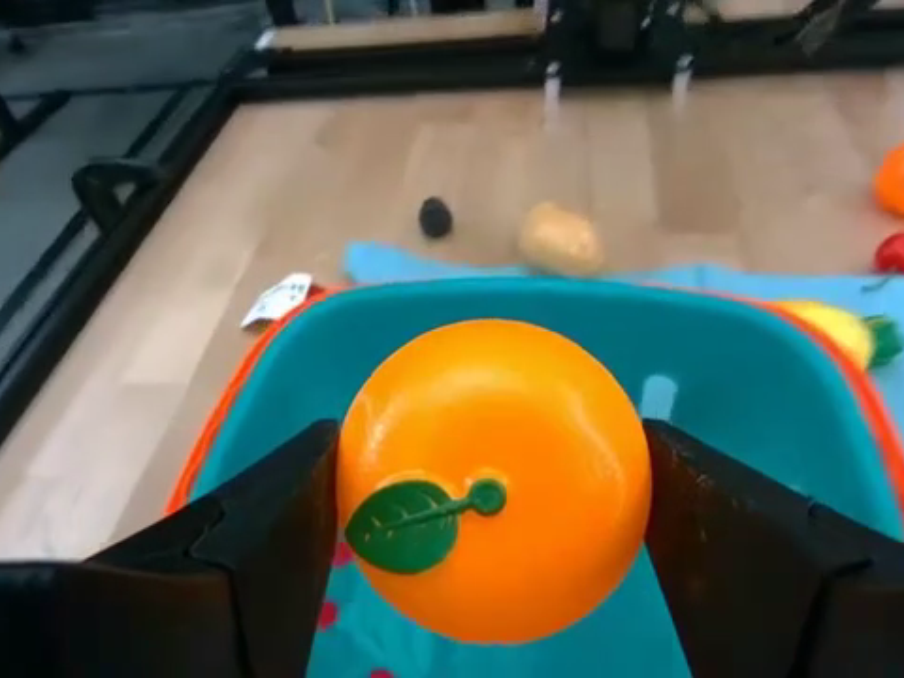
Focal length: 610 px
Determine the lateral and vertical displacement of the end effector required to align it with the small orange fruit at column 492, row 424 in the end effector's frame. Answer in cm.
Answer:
left 0.2 cm, then up 1.5 cm
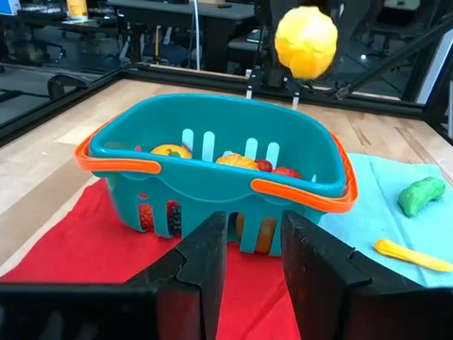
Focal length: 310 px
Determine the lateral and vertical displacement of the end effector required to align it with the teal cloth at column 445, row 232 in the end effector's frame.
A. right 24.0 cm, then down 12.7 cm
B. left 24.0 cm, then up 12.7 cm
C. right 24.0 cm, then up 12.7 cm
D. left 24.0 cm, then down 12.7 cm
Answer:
A.
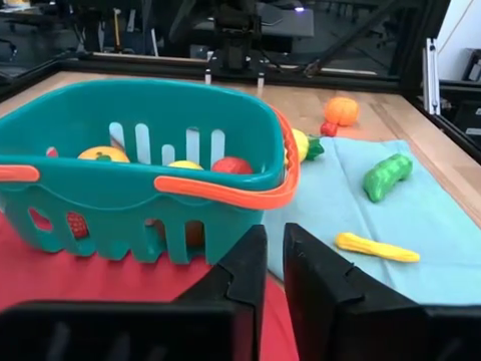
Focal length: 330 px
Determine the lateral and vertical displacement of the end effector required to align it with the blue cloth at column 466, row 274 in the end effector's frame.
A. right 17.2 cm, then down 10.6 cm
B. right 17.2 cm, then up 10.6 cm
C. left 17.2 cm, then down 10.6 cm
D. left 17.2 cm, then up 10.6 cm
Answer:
A.
